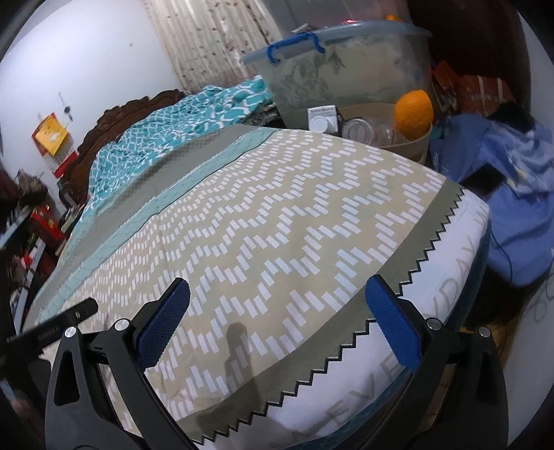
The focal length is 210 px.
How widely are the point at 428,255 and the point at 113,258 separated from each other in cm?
37.2

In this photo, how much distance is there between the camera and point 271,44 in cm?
36.9

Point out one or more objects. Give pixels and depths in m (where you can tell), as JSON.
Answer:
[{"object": "round beige basket", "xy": [420, 145], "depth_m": 0.234}, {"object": "clear storage tub", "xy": [346, 69]}, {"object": "clear jar", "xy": [362, 133]}, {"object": "small white box", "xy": [321, 119], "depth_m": 0.278}, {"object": "sawtooth hem", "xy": [409, 262], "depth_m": 0.114}]

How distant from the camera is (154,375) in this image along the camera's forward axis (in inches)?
4.18

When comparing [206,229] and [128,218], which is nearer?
[206,229]

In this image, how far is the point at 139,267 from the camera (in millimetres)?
207

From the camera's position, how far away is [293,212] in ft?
0.60

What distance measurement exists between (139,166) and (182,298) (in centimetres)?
73.0

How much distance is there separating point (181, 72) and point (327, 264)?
262.8 centimetres

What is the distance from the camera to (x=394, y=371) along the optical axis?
3.02 inches

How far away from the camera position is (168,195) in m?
0.34

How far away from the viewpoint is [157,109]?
185.0 cm

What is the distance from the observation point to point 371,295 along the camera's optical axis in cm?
9.9

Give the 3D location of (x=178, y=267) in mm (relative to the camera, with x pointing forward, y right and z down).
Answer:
(183, -93, 42)

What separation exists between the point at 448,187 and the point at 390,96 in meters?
0.32

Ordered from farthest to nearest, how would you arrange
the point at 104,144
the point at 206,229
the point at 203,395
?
1. the point at 104,144
2. the point at 206,229
3. the point at 203,395

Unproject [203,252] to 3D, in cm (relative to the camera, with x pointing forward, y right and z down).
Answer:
(18.8, -6.9, 2.7)

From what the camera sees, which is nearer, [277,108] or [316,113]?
[316,113]
